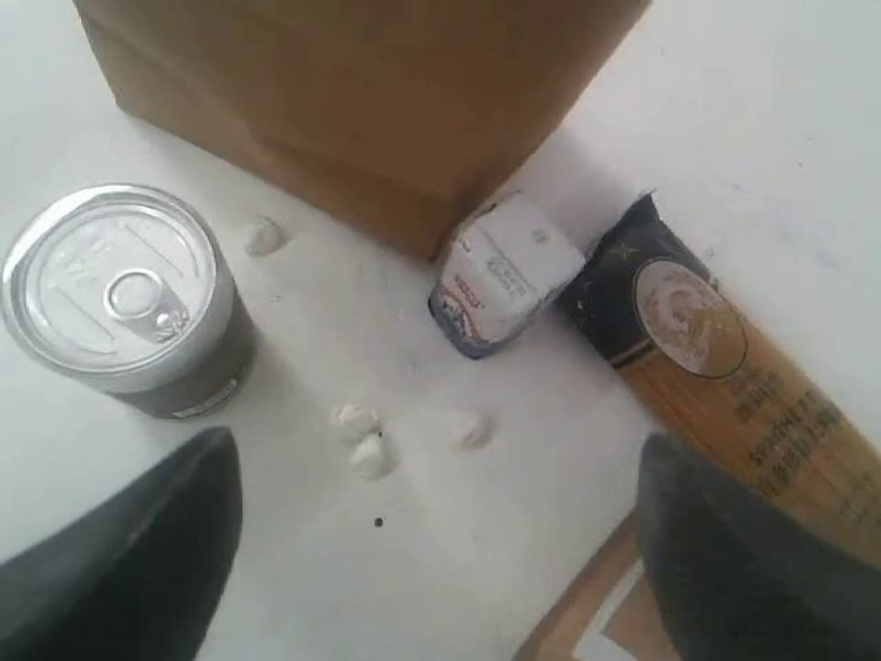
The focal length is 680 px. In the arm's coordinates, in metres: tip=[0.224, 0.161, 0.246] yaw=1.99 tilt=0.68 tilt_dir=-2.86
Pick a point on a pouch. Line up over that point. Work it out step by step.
Pouch: at (606, 620)
Going straight down, the gripper lands at: (375, 508)
Gap right in the image ≈ 0.098 m
Gap up in the image ≈ -0.046 m
Image right, in the arm's axes = (cos(yaw), sin(yaw)) = (cos(1.99), sin(1.99)) = (-0.407, 0.913)
Image up, in the arm's axes = (-sin(yaw), cos(yaw)) = (-0.913, -0.407)
Move = gap right * image right + gap up * image up = 0.098 * (-0.407, 0.913) + (-0.046) * (-0.913, -0.407) = (0.002, 0.108) m
Goal = tip + move = (0.224, 0.161) + (0.002, 0.108) = (0.226, 0.269) m
Distance to move = sqrt(0.002^2 + 0.108^2) = 0.108 m
Already lined up (within 0.02 m)? 0.108 >= 0.02, so no
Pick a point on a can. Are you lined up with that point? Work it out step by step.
Can: at (123, 296)
Going straight down, the gripper lands at: (375, 508)
Gap right in the image ≈ -0.098 m
Gap up in the image ≈ 0.069 m
Image right, in the arm's axes = (cos(yaw), sin(yaw)) = (cos(1.99), sin(1.99)) = (-0.407, 0.913)
Image up, in the arm's axes = (-sin(yaw), cos(yaw)) = (-0.913, -0.407)
Move = gap right * image right + gap up * image up = -0.098 * (-0.407, 0.913) + 0.069 * (-0.913, -0.407) = (-0.023, -0.118) m
Goal = tip + move = (0.224, 0.161) + (-0.023, -0.118) = (0.201, 0.043) m
Distance to move = sqrt((-0.023)^2 + (-0.118)^2) = 0.120 m
Lined up (within 0.02 m)? 0.120 >= 0.02, so no
